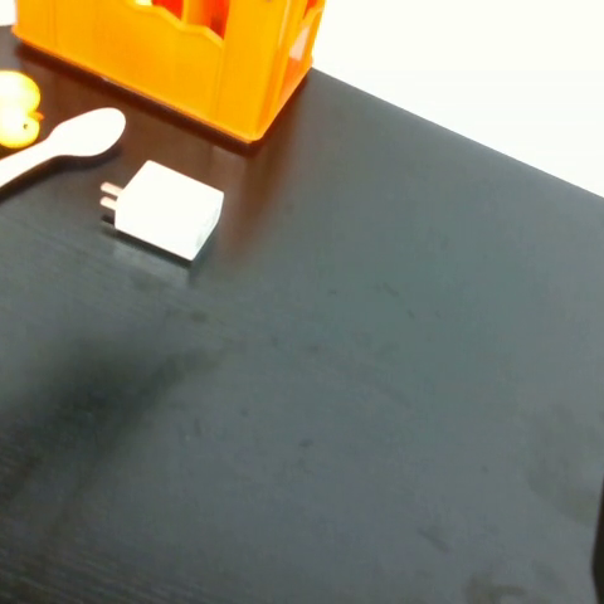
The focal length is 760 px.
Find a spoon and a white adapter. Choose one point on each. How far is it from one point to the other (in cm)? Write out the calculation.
Spoon: at (87, 135), depth ≈ 53.3 cm
White adapter: at (169, 210), depth ≈ 48.7 cm
Gap across the image ≈ 8.9 cm
Depth gap = 53.3 − 48.7 = 4.6 cm
Total distance = √(gap across the image² + depth gap²) = √(8.9² + 4.6²) = 10.0 cm
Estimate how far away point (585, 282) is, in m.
0.614
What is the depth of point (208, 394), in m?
0.443
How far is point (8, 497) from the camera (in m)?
0.373
